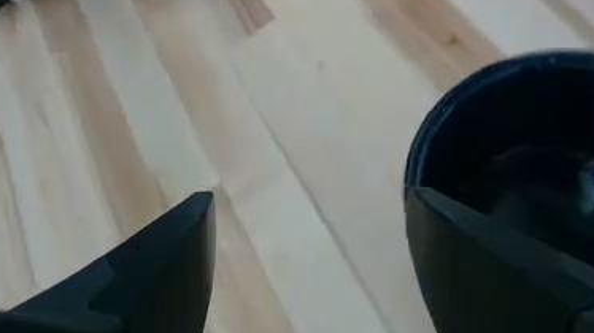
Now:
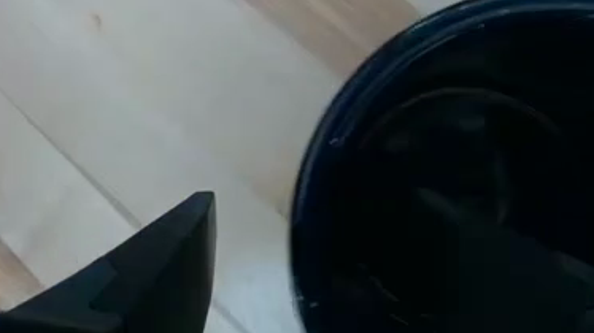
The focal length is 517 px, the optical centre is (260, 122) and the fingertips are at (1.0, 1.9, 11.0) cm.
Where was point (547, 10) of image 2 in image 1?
[578, 68]
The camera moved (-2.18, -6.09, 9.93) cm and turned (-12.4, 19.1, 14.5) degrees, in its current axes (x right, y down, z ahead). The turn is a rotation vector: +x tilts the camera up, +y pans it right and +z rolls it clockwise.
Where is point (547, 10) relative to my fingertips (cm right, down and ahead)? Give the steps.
Same point in image 1: (578, 68)
Lens distortion: small
With the camera's turn undone = (578, 68) rotated by (12.4, -19.1, -14.5) degrees = (352, -88)
Parallax in x = 352 - 547 = -195 px
Pixels from centre = 352 - 260 = 92 px
Depth = (focal length * move right - pixels from centre * move ahead) / parallax = (517 * (-2.18) - 92 * 9.93) / (-195) = (-1127.06 - 913.56) / (-195) = -2040.62 / (-195) = 10.5 cm
Right of the camera = (x - centre x) * depth / focal length = (547 - 260) * 10.5 / 517 = 5.8 cm
Down from the camera = (y - centre y) * depth / focal length = (10 - 122) * 10.5 / 517 = -2.3 cm
Offset = (right, down, depth) - fingertips = (5.8, -2.3, 10.5) - (1.0, 1.9, 11.0) = (4.8, -4.2, -0.5) cm
Between the fingers? no
